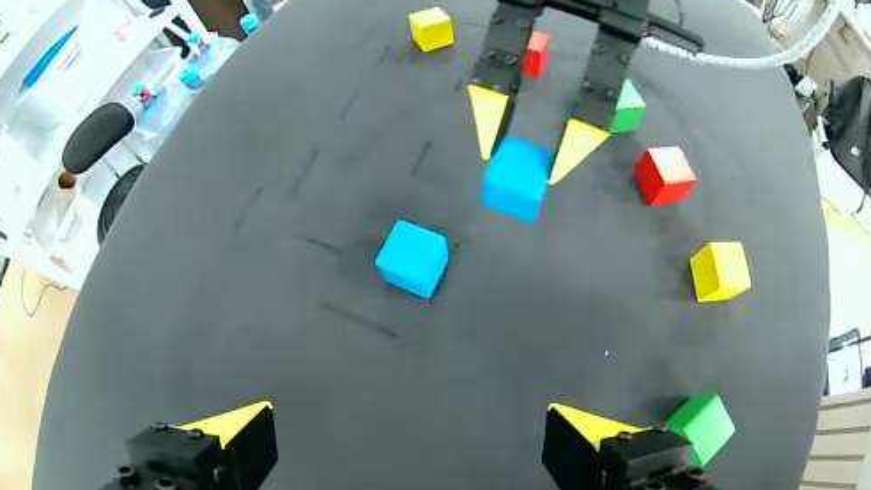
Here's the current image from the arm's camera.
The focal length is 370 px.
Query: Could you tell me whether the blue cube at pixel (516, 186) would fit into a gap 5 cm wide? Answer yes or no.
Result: yes
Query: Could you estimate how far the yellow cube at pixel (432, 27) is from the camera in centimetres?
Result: 27.9 cm
